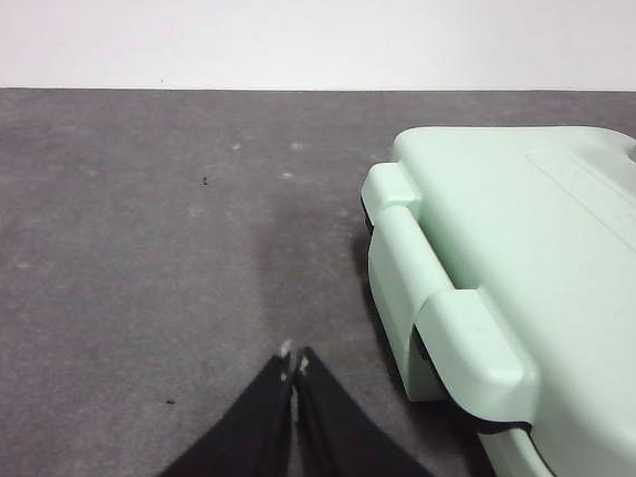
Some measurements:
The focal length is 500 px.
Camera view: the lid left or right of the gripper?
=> right
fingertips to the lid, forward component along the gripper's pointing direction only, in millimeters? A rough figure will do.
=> ~127 millimetres
